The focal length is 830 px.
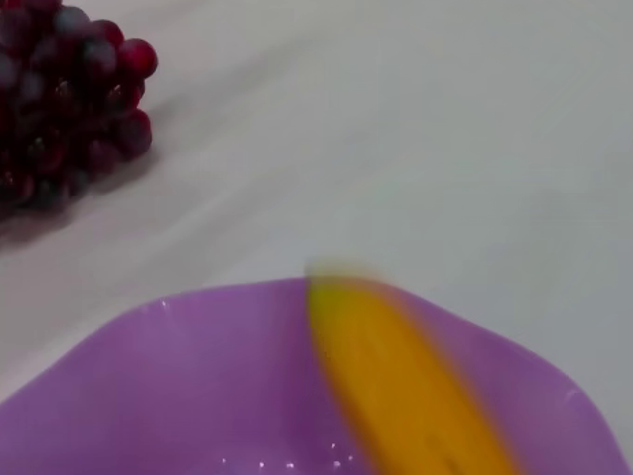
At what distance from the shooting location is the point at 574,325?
13.39 inches

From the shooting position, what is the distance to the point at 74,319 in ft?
1.130

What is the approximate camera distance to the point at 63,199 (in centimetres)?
38.3

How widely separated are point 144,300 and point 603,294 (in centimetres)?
19.4

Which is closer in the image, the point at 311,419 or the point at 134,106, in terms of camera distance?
the point at 311,419

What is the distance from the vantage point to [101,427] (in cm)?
28.6

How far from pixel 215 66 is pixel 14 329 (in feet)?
0.615

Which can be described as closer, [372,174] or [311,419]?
[311,419]

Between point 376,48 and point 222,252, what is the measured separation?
17.3 cm

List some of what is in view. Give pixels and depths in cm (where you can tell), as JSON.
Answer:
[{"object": "grapes", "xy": [48, 95], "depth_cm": 36.1}, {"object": "banana", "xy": [424, 438]}, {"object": "plate", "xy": [125, 409], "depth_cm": 28.9}]

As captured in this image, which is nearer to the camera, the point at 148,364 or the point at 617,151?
the point at 148,364

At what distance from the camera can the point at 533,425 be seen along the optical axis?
0.910 ft

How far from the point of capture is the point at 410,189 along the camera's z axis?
1.294 feet

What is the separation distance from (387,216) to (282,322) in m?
0.099

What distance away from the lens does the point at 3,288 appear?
14.03 inches

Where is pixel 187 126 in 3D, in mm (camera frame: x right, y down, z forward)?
(-65, -56, 425)

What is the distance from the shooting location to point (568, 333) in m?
0.337

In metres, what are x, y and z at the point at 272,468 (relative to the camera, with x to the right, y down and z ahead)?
(-0.015, 0.081, 0.295)
